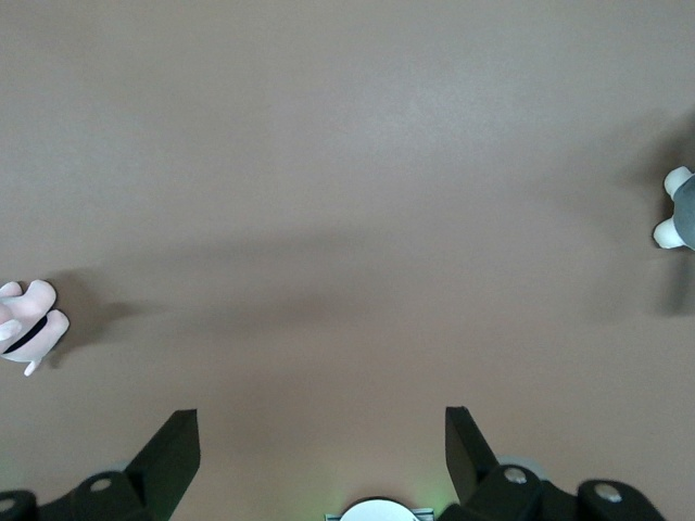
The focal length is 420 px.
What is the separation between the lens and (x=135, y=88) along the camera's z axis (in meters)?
0.575

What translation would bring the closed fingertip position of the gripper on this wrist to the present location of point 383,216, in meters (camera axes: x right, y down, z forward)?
(0.059, -0.125, 0.437)

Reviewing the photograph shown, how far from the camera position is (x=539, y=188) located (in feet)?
1.915

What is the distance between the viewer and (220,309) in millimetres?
641

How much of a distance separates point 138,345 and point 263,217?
0.956ft

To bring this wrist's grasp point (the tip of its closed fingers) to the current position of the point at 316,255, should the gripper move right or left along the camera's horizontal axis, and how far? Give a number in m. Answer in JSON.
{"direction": "left", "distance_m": 0.038}

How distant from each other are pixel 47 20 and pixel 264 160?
0.340 meters

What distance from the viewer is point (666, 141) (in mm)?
563

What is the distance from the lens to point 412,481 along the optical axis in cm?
69.5

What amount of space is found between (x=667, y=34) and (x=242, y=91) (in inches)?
21.93

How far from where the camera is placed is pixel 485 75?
55.4 centimetres

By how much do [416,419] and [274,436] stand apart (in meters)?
0.234

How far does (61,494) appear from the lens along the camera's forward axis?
72.6 cm

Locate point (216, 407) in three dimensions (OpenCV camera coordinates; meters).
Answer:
(-0.216, 0.236, 0.678)

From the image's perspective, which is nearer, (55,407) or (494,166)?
(494,166)

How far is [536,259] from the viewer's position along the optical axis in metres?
0.606

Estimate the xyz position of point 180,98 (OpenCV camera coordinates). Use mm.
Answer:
(-233, -226, 576)

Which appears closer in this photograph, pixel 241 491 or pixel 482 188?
pixel 482 188

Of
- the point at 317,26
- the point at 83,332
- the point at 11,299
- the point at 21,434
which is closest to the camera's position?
the point at 317,26

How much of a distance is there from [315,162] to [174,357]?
378 mm

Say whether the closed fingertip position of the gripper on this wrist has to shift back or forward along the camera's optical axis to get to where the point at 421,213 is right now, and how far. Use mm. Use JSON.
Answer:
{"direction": "forward", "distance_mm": 434}

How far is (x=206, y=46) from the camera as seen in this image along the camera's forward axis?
1.837 feet

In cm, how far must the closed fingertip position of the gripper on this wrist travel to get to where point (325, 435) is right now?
56.6

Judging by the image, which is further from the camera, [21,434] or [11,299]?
[21,434]

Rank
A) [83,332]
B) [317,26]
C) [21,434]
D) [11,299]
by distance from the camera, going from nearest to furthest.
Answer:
1. [317,26]
2. [11,299]
3. [83,332]
4. [21,434]

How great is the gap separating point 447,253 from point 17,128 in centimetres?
64.0

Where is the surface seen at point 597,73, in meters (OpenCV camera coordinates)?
(0.326, -0.249, 0.548)
